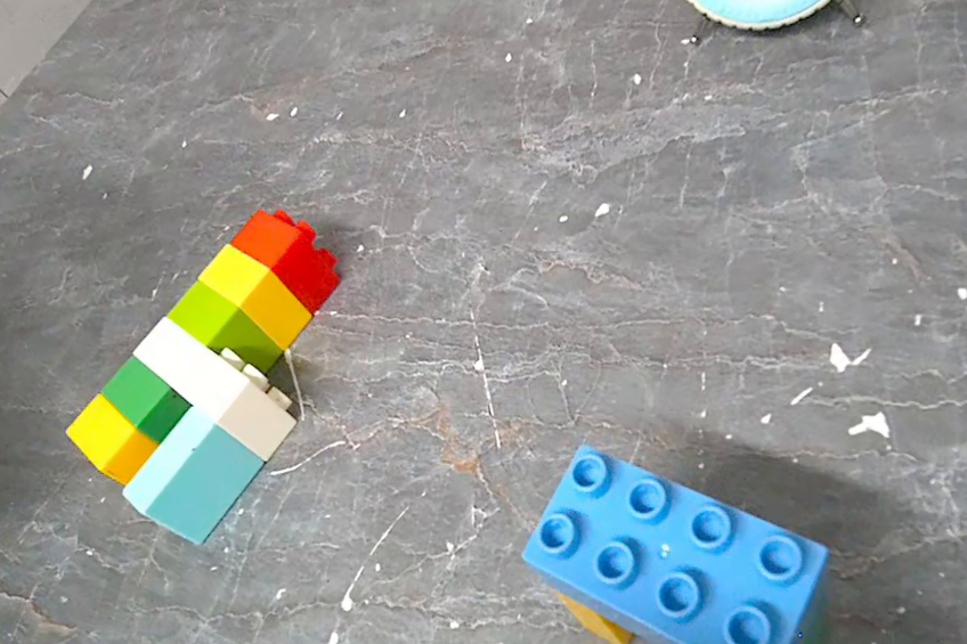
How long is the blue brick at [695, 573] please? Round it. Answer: 6 cm
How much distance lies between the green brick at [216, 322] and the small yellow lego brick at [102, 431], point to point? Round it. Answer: 6 cm
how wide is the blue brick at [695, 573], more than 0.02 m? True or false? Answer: true
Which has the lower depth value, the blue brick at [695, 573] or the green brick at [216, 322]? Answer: the blue brick
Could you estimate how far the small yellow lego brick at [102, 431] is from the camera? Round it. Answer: 29 cm
